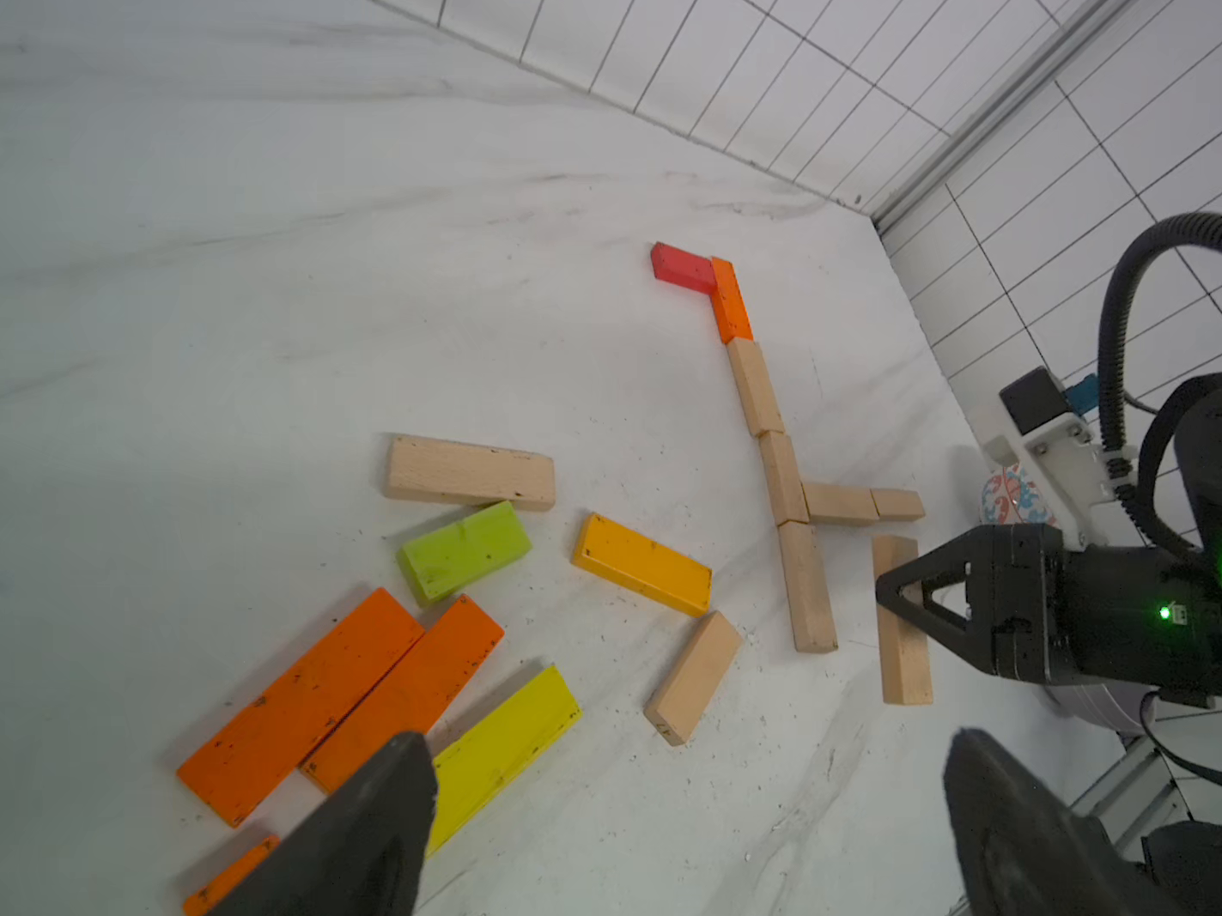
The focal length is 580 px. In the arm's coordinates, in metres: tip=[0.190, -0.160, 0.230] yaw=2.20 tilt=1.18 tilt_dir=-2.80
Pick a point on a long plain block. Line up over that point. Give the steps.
Long plain block: pixel (489, 756)
Where the gripper would land: (375, 824)
Error right in the picture ≈ 0.038 m
Error up in the picture ≈ 0.025 m
Picture right, in the arm's axes = (cos(yaw), sin(yaw)) = (cos(2.20), sin(2.20)) = (-0.589, 0.808)
Picture up, in the arm's axes = (-sin(yaw), cos(yaw)) = (-0.808, -0.589)
Move = error right * picture right + error up * picture up = 0.038 * (-0.589, 0.808) + 0.025 * (-0.808, -0.589) = (-0.043, 0.016) m
New position = tip + move = (0.190, -0.160) + (-0.043, 0.016) = (0.147, -0.144) m
Distance to move = sqrt((-0.043)^2 + 0.016^2) = 0.046 m
Already lined up (within 0.02 m)? 0.046 >= 0.02, so no
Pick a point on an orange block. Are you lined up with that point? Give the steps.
Orange block: pixel (242, 763)
Where the gripper would land: (375, 824)
Error right in the picture ≈ -0.054 m
Error up in the picture ≈ 0.016 m
Picture right, in the arm's axes = (cos(yaw), sin(yaw)) = (cos(2.20), sin(2.20)) = (-0.589, 0.808)
Picture up, in the arm's axes = (-sin(yaw), cos(yaw)) = (-0.808, -0.589)
Move = error right * picture right + error up * picture up = -0.054 * (-0.589, 0.808) + 0.016 * (-0.808, -0.589) = (0.019, -0.053) m
New position = tip + move = (0.190, -0.160) + (0.019, -0.053) = (0.209, -0.213) m
Distance to move = sqrt(0.019^2 + (-0.053)^2) = 0.056 m
Lined up (within 0.02 m)? 0.056 >= 0.02, so no
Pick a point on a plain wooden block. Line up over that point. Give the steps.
Plain wooden block: pixel (683, 695)
Where the gripper would land: (375, 824)
Error right in the picture ≈ 0.145 m
Error up in the picture ≈ 0.061 m
Picture right, in the arm's axes = (cos(yaw), sin(yaw)) = (cos(2.20), sin(2.20)) = (-0.589, 0.808)
Picture up, in the arm's axes = (-sin(yaw), cos(yaw)) = (-0.808, -0.589)
Move = error right * picture right + error up * picture up = 0.145 * (-0.589, 0.808) + 0.061 * (-0.808, -0.589) = (-0.135, 0.081) m
New position = tip + move = (0.190, -0.160) + (-0.135, 0.081) = (0.055, -0.079) m
Distance to move = sqrt((-0.135)^2 + 0.081^2) = 0.157 m
Already lined up (within 0.02 m)? 0.157 >= 0.02, so no
